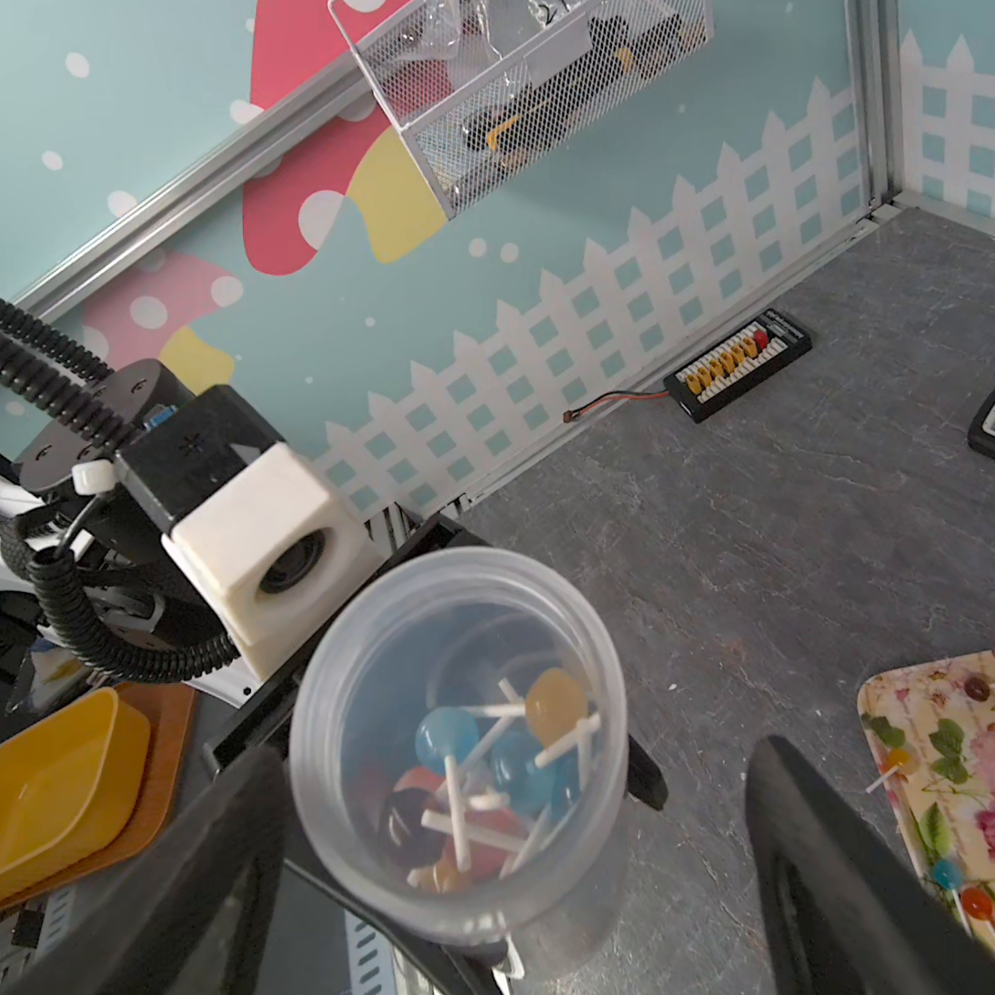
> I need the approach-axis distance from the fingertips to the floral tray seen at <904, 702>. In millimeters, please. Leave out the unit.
243
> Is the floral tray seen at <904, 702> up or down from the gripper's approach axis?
down
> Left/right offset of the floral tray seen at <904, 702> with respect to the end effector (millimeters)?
right by 271
